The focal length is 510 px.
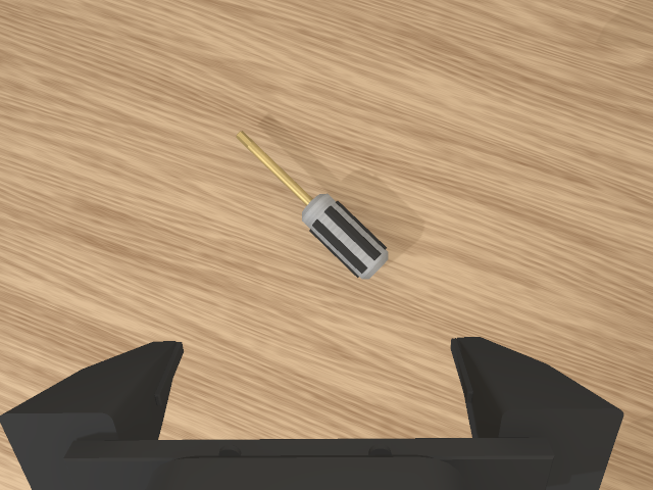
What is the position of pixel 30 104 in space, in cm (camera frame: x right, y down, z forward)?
(-18.9, -8.9, 32.4)

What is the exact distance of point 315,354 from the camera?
0.305 metres

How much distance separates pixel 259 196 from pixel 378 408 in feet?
0.479

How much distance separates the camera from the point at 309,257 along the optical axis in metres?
0.308

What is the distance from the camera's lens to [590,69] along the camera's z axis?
30.4 cm

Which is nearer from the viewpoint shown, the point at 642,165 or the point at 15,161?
the point at 642,165

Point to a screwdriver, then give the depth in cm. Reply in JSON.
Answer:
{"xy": [331, 223], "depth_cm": 28.6}

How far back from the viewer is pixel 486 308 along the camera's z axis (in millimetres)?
300

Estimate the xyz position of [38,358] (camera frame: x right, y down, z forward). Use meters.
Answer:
(-0.179, 0.071, 0.315)

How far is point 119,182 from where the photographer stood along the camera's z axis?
318 millimetres

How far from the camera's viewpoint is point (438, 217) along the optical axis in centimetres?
30.5

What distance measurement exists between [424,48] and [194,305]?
211 mm

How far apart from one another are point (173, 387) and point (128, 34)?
0.732ft

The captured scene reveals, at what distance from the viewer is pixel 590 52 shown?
0.304 m

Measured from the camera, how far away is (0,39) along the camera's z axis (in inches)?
12.91

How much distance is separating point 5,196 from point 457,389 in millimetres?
304

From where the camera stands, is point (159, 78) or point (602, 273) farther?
point (159, 78)
